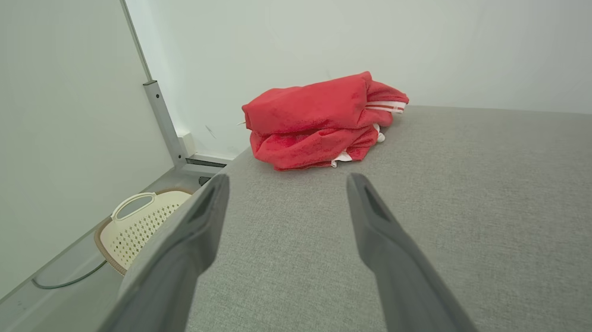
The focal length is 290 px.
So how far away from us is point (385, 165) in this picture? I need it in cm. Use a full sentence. In camera coordinates, point (385, 165) has a depth of 34.7 centimeters.
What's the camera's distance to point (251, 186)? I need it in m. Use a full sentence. Point (251, 186) sits 0.364 meters from the camera.
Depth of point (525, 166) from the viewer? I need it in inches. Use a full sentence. In camera coordinates, point (525, 166) has a depth of 12.1 inches.
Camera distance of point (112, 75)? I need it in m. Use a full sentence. From the viewpoint of this photo, point (112, 75) is 0.776 meters away.
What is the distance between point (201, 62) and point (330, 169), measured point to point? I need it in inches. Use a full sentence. Point (201, 62) and point (330, 169) sit about 27.4 inches from each other.
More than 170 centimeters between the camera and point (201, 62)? no
